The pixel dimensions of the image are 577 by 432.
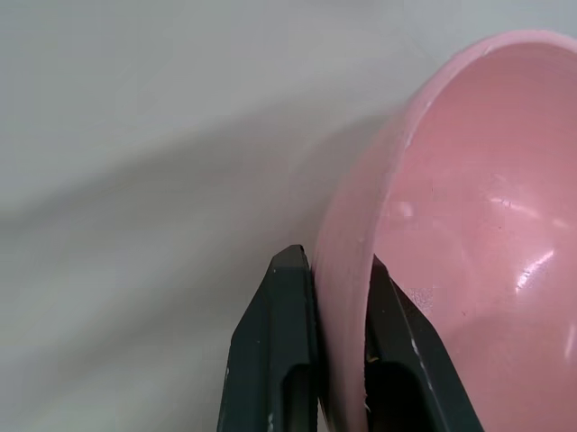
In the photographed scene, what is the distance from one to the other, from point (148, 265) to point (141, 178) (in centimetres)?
2.9

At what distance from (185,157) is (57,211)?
4.3cm

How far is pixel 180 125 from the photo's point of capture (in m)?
0.13

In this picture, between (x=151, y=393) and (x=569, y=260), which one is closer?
(x=151, y=393)

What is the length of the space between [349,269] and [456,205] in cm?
9.1

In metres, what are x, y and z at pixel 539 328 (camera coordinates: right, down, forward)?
(0.101, 0.044, 0.139)

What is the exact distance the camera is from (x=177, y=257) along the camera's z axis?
0.11m

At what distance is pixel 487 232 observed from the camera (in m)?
0.14

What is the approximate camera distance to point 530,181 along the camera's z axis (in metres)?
0.14

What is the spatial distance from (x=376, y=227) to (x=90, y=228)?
0.09 metres

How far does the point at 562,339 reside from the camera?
0.458ft

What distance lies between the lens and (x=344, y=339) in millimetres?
62

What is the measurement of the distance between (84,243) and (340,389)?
0.09 metres

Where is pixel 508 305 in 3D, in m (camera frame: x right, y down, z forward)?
(0.089, 0.035, 0.138)

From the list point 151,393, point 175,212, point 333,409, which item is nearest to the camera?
point 333,409

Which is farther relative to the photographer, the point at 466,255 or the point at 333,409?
the point at 466,255

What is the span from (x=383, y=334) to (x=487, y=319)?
0.314 feet

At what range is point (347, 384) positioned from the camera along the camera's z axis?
0.06 meters

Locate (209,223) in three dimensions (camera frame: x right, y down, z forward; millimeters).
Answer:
(-24, 2, 119)

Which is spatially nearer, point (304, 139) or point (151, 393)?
point (151, 393)

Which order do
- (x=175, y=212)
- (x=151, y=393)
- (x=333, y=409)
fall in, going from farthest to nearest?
(x=175, y=212)
(x=151, y=393)
(x=333, y=409)

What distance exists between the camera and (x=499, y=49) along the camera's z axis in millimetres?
70

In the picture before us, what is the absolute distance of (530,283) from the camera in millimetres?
143
